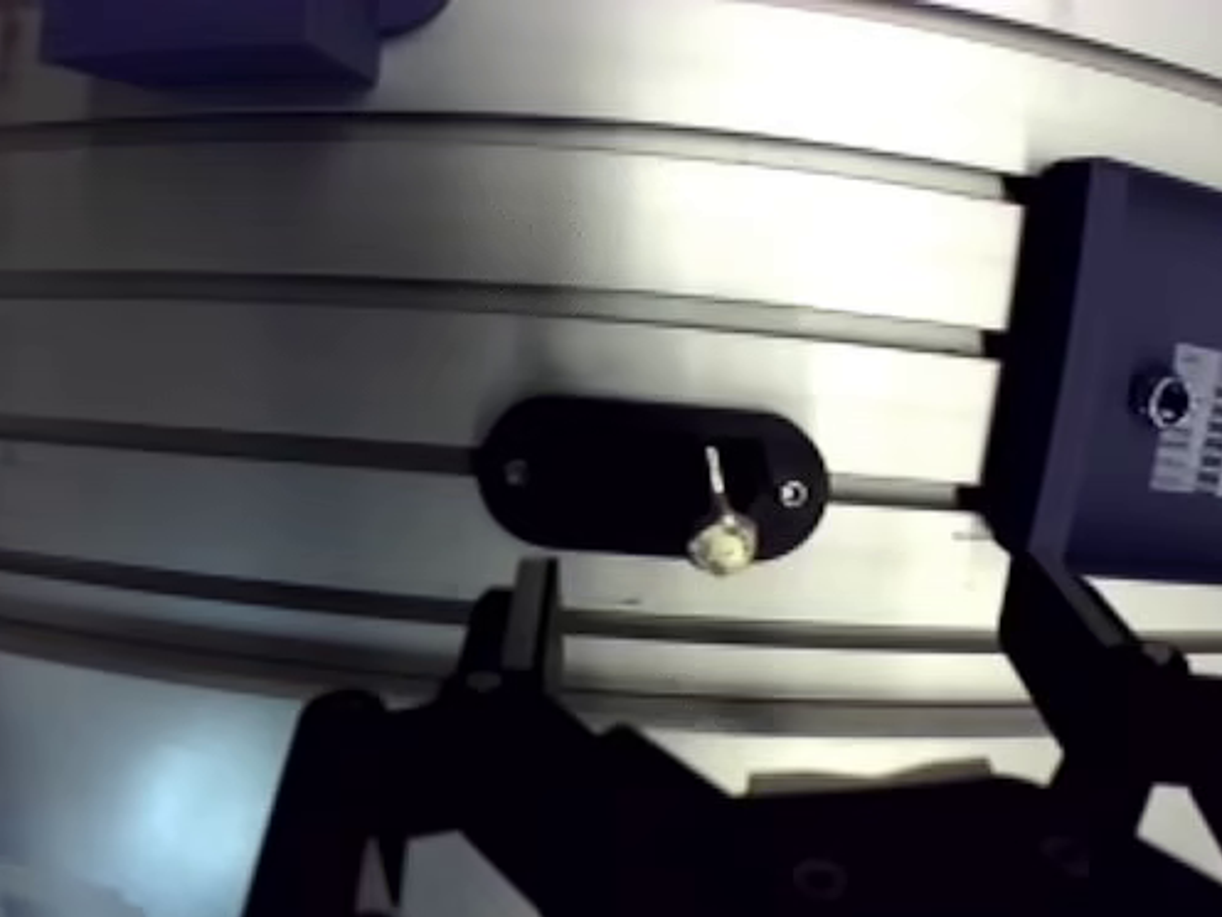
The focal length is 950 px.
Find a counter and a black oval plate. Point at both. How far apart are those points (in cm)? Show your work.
Counter: pixel (447, 220), depth: about 26.7 cm
Black oval plate: pixel (577, 469), depth: about 27.6 cm
Offset in the image plane: about 8.2 cm
Depth offset = 27.6 - 26.7 = 0.9 cm
Straight-line distance = sqrt(offset in the image plane^2 + depth offset^2) = sqrt(8.2^2 + 0.9^2) = 8.2 cm
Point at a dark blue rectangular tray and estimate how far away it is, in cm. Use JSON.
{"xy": [1095, 297], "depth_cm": 24.4}
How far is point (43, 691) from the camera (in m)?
0.291
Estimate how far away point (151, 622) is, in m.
0.299
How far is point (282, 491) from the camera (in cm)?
28.7
